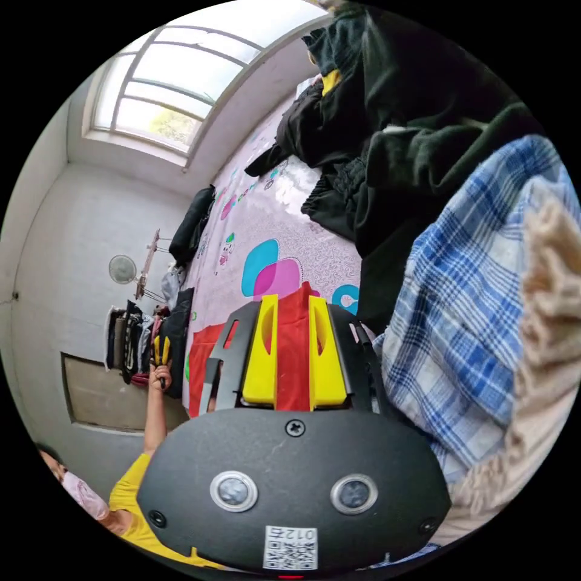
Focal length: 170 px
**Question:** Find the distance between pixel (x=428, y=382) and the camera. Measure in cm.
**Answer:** 6.3 cm

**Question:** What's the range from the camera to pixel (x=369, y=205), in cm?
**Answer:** 12.9 cm

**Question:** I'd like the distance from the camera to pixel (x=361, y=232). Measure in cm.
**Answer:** 15.2 cm

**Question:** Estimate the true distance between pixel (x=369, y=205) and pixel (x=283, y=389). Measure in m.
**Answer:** 0.245 m

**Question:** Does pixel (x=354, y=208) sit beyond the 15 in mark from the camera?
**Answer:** no

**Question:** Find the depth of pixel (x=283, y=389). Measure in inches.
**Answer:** 8.7 in

